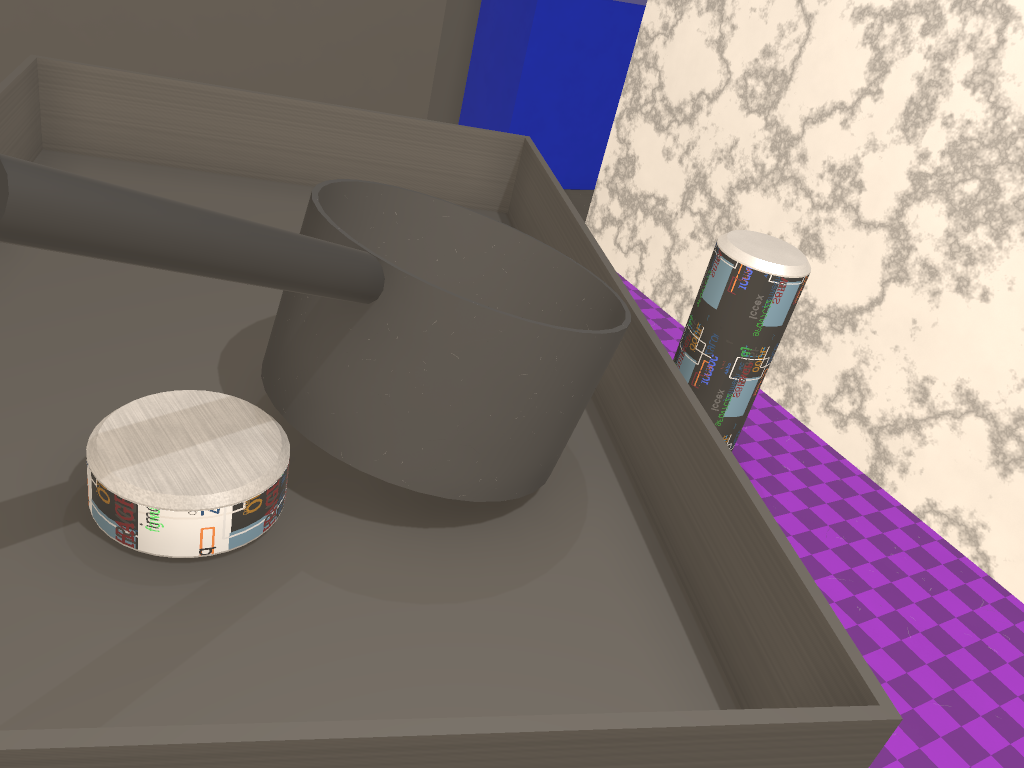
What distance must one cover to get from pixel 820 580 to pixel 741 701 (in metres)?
0.12

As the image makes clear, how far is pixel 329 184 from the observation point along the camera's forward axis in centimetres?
43.9

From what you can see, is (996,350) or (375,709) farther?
(996,350)

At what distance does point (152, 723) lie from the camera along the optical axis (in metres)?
0.31

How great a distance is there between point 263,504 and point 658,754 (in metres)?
0.20

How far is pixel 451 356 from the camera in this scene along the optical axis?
14.58 inches

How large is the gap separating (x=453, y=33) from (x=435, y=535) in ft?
8.41

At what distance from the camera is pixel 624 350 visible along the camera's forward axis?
520mm

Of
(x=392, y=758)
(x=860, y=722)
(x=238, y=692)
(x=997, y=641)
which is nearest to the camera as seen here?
(x=392, y=758)

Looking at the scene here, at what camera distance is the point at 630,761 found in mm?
271

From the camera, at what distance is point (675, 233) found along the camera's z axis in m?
0.96

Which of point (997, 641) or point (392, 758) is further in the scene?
point (997, 641)

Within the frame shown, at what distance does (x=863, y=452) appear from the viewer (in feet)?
2.58

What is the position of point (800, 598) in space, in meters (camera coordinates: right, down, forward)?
(0.112, 0.083, 0.337)

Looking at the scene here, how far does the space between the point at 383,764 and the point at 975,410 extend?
0.61 m

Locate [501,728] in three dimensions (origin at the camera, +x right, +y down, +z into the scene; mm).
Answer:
(-3, 99, 251)

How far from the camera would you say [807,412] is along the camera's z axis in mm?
834
